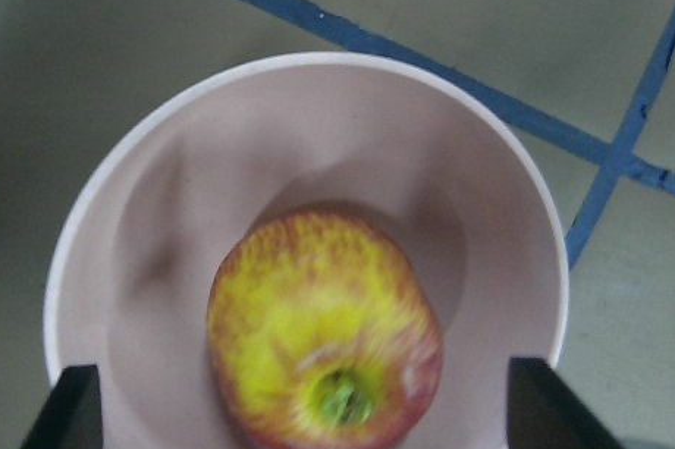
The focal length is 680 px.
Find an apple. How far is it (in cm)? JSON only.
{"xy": [325, 342], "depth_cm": 19.5}
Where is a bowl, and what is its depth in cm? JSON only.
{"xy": [370, 134], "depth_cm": 24.3}
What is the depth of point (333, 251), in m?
0.202
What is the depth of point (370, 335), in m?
0.197
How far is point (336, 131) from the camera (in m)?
0.247
